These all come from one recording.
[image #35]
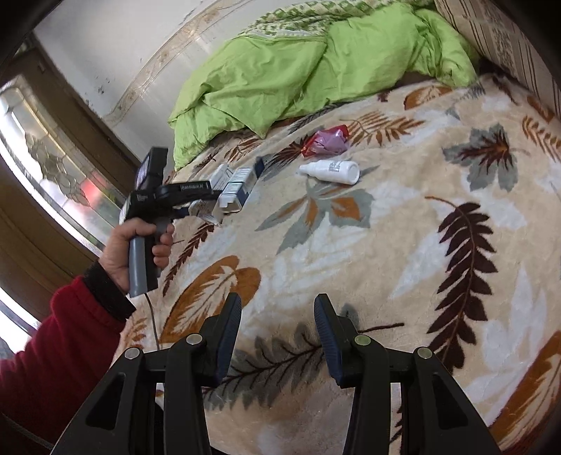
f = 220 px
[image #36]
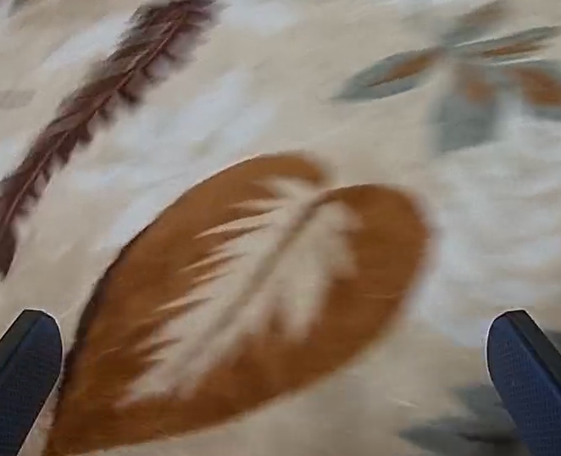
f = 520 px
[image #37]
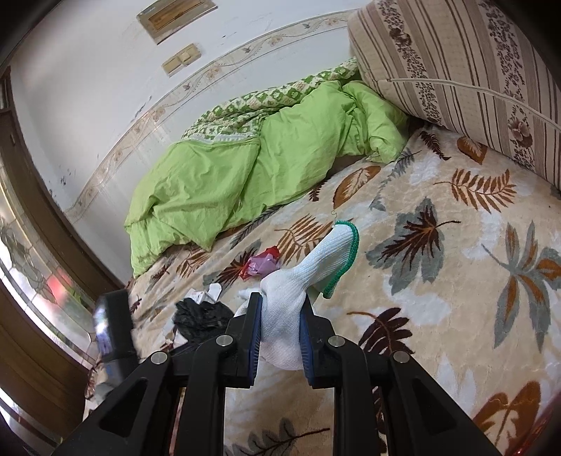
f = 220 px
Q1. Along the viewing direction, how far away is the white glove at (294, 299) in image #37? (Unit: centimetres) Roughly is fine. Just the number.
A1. 11

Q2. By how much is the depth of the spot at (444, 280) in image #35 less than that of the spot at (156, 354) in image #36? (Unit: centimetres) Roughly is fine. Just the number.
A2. 6

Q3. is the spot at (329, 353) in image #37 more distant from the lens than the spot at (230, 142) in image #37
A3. no

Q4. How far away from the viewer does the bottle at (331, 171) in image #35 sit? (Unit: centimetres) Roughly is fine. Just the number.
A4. 26

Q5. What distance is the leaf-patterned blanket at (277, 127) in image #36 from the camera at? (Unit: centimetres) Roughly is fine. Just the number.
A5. 26

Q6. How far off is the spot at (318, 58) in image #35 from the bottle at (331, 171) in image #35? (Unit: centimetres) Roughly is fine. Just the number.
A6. 41

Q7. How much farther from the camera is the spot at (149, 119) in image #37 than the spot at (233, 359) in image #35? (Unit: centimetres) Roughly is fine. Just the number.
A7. 54

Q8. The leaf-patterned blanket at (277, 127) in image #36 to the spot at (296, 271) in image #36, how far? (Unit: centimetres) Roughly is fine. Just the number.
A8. 9

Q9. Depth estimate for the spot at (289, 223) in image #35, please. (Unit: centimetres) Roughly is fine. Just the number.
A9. 27

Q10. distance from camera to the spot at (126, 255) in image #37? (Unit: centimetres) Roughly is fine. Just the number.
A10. 105

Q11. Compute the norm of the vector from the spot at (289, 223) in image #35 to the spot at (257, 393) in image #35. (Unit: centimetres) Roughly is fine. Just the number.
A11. 20

